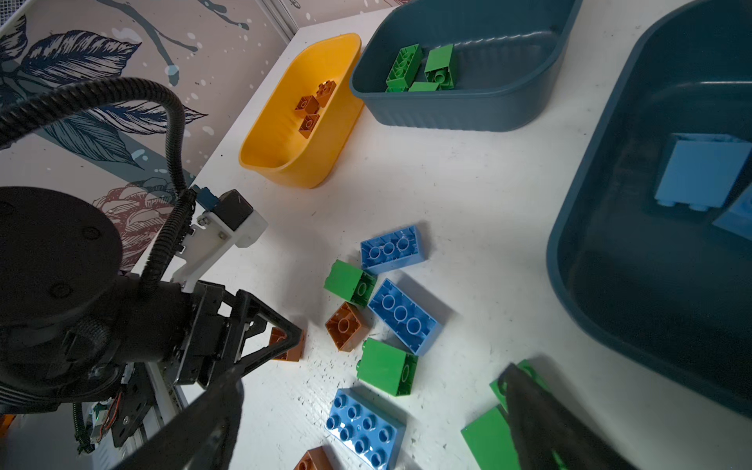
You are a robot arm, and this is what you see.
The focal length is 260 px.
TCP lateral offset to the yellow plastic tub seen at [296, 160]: left: 3.9 in
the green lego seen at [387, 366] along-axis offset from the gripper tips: 3.3 in
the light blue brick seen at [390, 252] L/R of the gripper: right
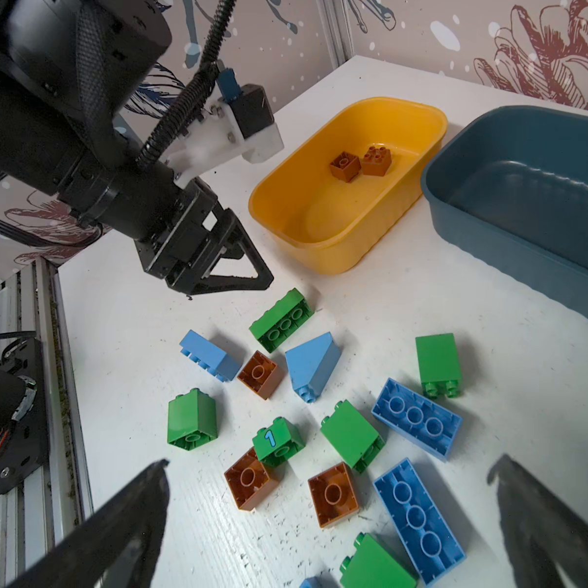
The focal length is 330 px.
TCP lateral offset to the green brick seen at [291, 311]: left: 1.6 in
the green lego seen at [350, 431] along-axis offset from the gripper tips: 4.8 in
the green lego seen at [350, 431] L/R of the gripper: right
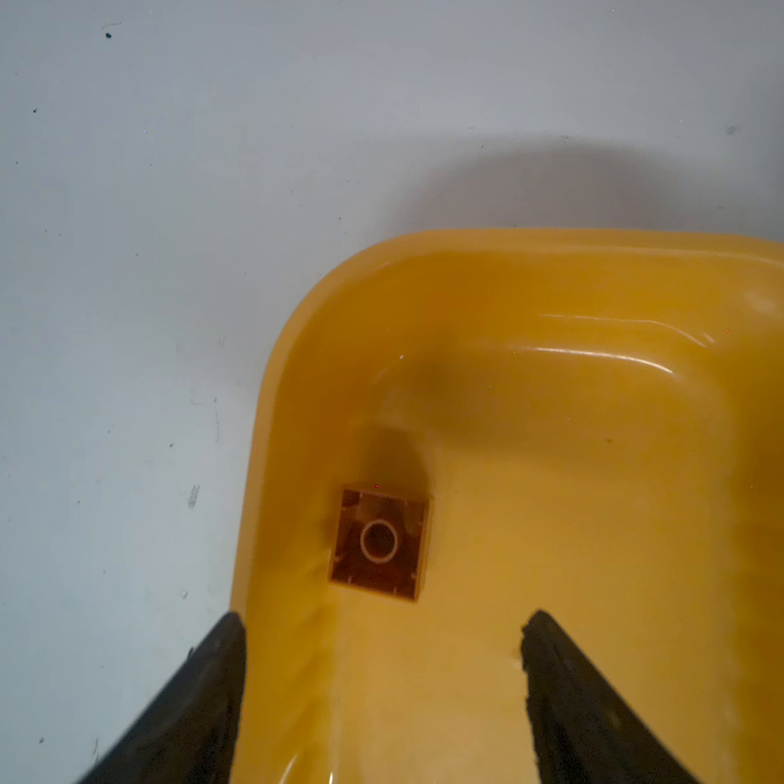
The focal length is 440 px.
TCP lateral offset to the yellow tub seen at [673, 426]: right: 4.2 in
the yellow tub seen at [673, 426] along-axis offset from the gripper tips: 2.9 in
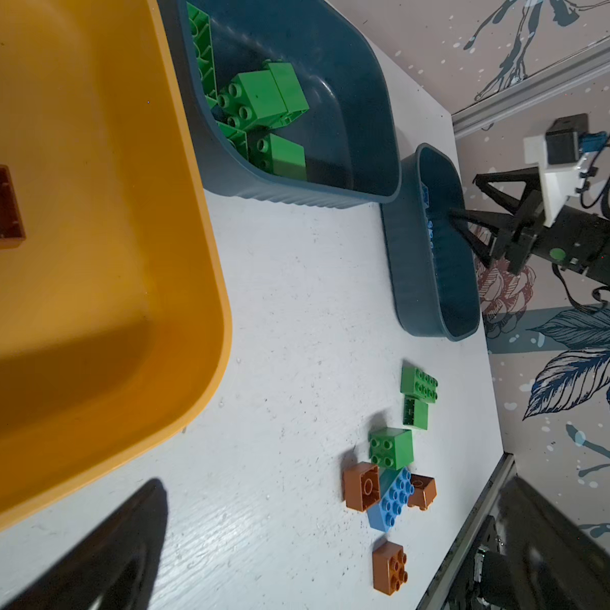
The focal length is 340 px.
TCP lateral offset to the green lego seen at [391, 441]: right: 2.5 in
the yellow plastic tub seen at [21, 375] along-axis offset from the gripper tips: 2.8 in
